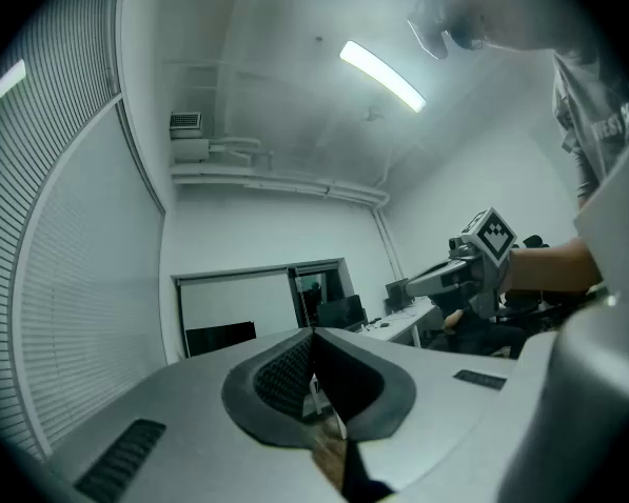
camera-to-spot at pixel column 319, row 145 distance: 6.7 ft
Euclidean distance the spot at pixel column 329, row 131 to the spot at pixel column 389, row 226: 6.2 ft
range the spot at pixel column 319, row 145 to the spot at pixel column 173, row 268: 7.8 ft
extra depth of the spot at pixel column 389, row 226 over the spot at pixel column 270, row 193: 2.4 ft
the spot at pixel column 341, row 293 vs the spot at pixel column 173, row 268 farther: the spot at pixel column 341, row 293
